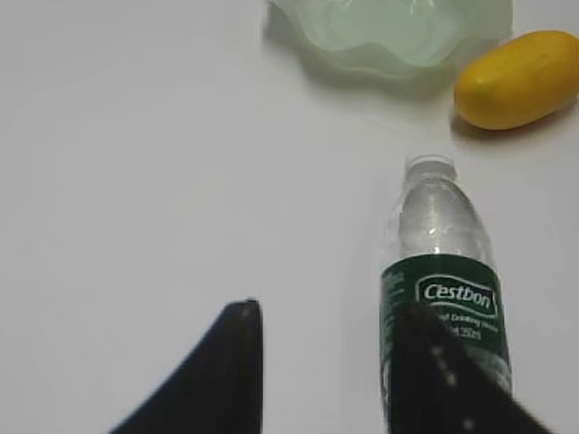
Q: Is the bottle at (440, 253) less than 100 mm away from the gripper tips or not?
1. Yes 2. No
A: 2
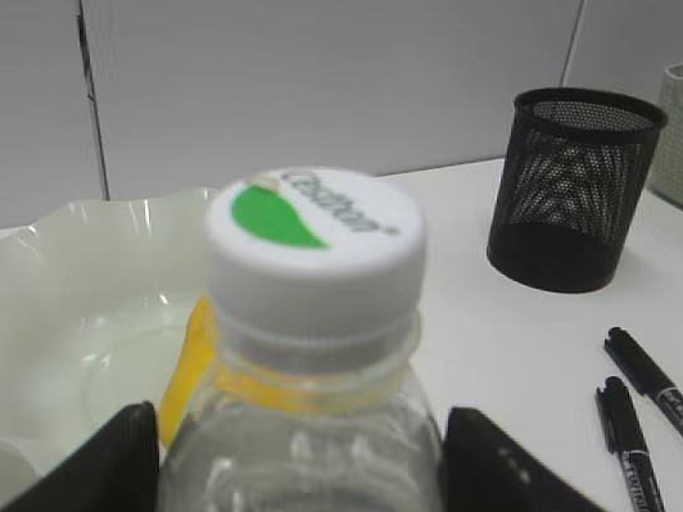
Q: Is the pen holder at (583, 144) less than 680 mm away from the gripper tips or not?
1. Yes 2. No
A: 1
